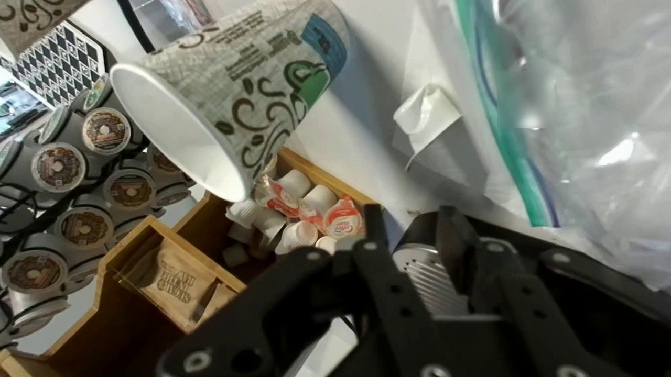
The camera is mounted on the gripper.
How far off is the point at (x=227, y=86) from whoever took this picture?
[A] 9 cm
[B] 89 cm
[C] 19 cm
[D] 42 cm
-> [C] 19 cm
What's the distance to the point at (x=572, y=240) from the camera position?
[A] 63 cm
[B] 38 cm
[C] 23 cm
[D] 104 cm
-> [C] 23 cm
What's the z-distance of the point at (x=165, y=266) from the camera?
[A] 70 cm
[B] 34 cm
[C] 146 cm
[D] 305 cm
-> [B] 34 cm
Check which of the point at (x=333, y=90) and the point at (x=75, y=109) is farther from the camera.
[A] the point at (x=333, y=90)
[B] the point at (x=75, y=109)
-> [B] the point at (x=75, y=109)
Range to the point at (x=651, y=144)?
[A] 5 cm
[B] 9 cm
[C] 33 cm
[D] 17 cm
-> [D] 17 cm
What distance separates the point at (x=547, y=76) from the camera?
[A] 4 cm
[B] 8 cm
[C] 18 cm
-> [C] 18 cm
